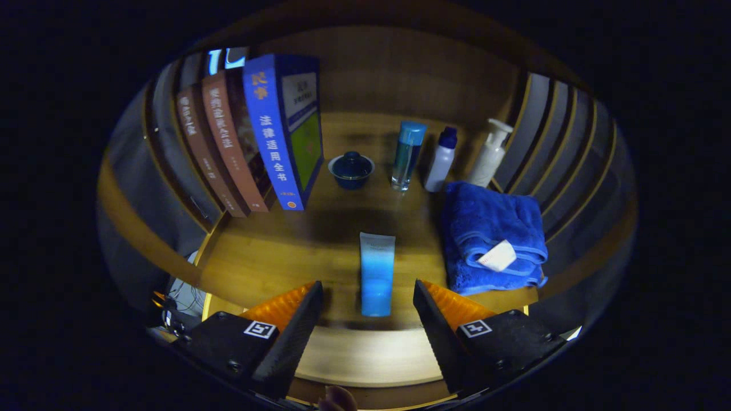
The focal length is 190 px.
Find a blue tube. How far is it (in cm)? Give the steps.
Position in the image: (377, 274)
Opposite edges: (360, 274), (393, 275)
Span in the image = √((393 − 360)² + (275 − 274)²) = 33 px
Actual span ≈ 3.6 cm
Distance = focal length × actual span ÷ span in the image = 190 × 3.6 ÷ 33 = 20.7 cm
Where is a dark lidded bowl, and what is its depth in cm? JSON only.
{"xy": [351, 169], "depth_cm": 28.3}
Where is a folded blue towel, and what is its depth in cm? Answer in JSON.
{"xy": [491, 234], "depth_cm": 18.1}
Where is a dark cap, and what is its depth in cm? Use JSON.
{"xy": [448, 138], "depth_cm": 25.1}
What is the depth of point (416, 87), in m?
0.24
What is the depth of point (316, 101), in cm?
24.7
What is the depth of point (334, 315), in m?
0.18
